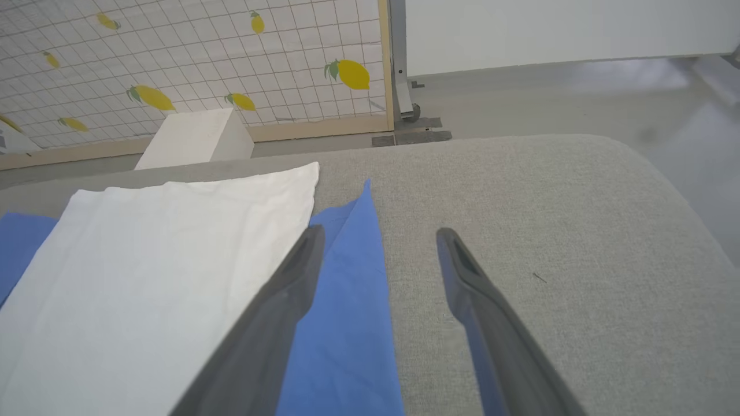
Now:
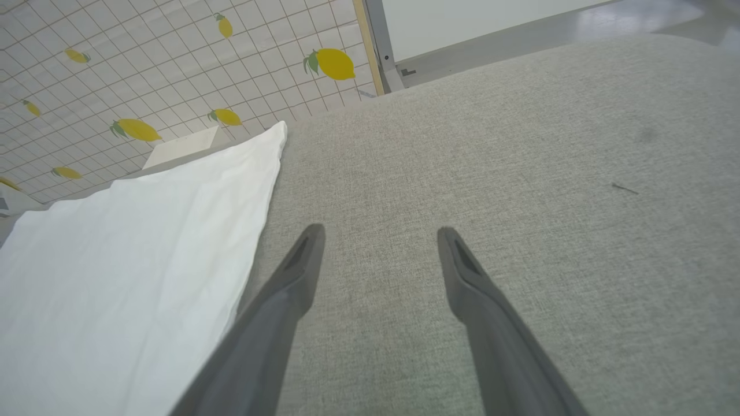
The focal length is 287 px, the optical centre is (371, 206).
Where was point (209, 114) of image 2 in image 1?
[226, 96]
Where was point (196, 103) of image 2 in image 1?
[216, 84]
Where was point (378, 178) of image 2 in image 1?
[387, 232]
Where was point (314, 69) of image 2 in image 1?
[333, 76]
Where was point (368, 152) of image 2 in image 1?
[381, 207]
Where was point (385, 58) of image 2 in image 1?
[399, 71]
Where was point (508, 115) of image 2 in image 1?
[484, 200]
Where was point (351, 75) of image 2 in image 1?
[366, 87]
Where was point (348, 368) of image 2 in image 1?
[357, 362]
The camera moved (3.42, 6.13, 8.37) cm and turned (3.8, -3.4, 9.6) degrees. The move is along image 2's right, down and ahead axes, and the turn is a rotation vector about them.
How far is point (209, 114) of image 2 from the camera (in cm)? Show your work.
In image 1: (226, 96)
Lens distortion: small
With the camera's turn undone = (226, 96) rotated by (-3.8, 3.4, -9.6) degrees = (236, 143)
Disparity in y = 143 - 114 = 29 px
Pixels from centre = 143 - 206 = -63 px
Depth = (focal length * move down - pixels from centre * move ahead) / disparity = (287 * 6.13 - (-63) * 8.37) / 29 = (1759.31 - (-527.31)) / 29 = 2286.62 / 29 = 78.8 cm
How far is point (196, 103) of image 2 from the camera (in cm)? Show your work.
In image 1: (216, 84)
Lens distortion: small
With the camera's turn undone = (216, 84) rotated by (-3.8, 3.4, -9.6) degrees = (225, 134)
Disparity in y = 134 - 103 = 31 px
Pixels from centre = 134 - 206 = -72 px
Depth = (focal length * move down - pixels from centre * move ahead) / disparity = (287 * 6.13 - (-72) * 8.37) / 31 = (1759.31 - (-602.64)) / 31 = 2361.95 / 31 = 76.2 cm
